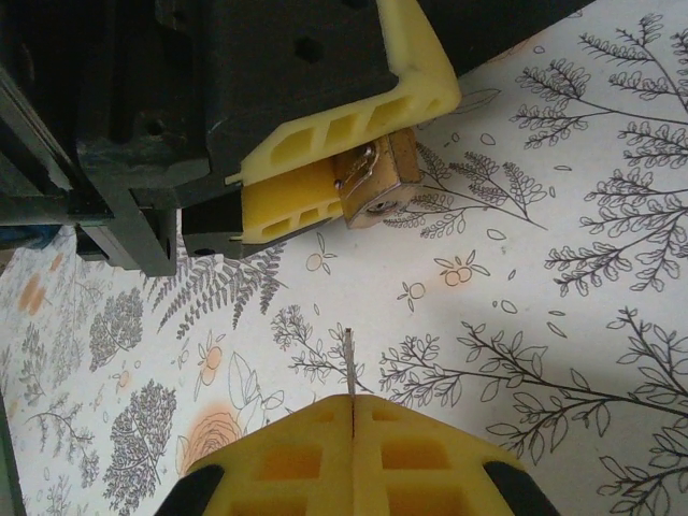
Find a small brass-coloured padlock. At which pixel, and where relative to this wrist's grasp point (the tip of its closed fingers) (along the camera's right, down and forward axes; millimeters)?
[378,182], offset (7, -55, 16)

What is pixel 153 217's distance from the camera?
0.095 meters

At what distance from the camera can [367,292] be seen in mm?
152

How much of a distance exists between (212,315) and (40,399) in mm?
194

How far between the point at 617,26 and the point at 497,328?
103 millimetres

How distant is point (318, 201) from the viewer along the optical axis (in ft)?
0.402

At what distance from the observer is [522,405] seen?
107 mm

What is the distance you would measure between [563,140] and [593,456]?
0.088 meters

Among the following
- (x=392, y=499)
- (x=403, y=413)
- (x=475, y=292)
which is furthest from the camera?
(x=475, y=292)

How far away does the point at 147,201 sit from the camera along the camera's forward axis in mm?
83

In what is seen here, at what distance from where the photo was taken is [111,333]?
267 mm

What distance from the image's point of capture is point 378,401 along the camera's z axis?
85 mm

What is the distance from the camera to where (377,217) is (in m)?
0.125

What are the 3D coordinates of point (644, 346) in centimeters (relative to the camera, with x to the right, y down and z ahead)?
(6.9, 2.1, 9.6)

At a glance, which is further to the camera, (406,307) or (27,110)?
(406,307)

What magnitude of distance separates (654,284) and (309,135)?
89 millimetres

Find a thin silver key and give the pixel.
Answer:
(349, 355)

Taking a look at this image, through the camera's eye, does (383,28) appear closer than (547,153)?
Yes

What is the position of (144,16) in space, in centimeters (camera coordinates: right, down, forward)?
(-3.9, -4.6, 8.0)
